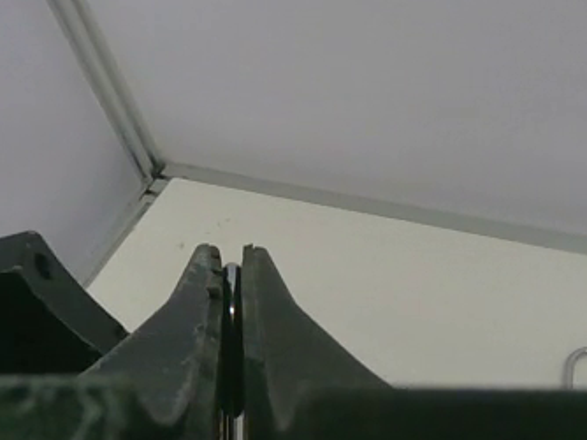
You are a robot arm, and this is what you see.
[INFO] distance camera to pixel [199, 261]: 13.4 cm
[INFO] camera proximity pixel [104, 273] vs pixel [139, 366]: pixel [139, 366]
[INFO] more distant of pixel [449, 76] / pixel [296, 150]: pixel [296, 150]
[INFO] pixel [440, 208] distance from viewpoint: 72.7 cm
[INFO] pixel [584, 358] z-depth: 57.6 cm
